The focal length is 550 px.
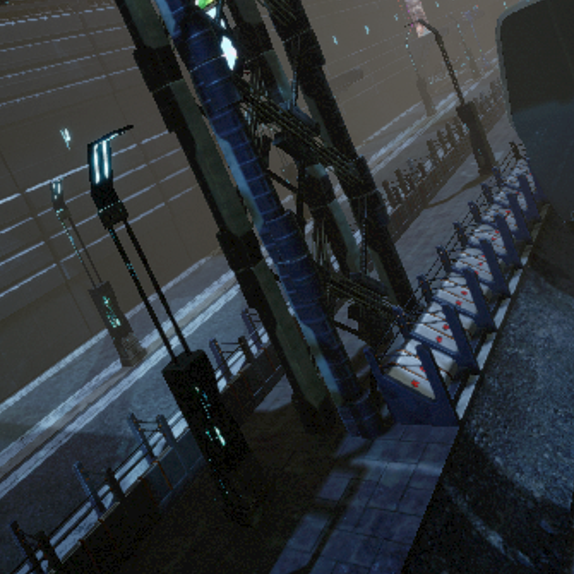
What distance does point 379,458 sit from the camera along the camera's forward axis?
848 centimetres

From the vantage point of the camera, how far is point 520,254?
12395 millimetres

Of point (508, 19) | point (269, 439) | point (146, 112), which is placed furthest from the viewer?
point (146, 112)

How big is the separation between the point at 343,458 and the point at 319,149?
469 cm

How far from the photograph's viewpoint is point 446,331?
9.88 metres

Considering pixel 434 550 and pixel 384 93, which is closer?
pixel 434 550

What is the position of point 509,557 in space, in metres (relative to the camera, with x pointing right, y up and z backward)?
(2.55, -3.09, -7.40)

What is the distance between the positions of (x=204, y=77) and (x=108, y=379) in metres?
10.8

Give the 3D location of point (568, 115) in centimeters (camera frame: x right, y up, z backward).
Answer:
(598, 378, -1218)

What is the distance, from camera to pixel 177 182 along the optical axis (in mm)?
24053

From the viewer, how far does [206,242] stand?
25.4 meters

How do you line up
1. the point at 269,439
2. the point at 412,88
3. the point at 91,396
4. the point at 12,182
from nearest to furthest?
the point at 269,439 → the point at 91,396 → the point at 12,182 → the point at 412,88

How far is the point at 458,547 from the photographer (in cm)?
732

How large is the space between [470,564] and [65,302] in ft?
53.0

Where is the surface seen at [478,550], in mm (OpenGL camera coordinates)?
(2199, -3033, -7384)

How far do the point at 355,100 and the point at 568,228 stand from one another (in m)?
26.8

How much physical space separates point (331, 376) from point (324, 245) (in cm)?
280

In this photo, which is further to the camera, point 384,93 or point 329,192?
point 384,93

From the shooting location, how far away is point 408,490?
7.73 m

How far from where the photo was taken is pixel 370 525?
24.5 ft

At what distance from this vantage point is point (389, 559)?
691 cm

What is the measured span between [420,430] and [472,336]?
7.19 ft

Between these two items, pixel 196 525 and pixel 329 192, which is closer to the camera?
pixel 196 525
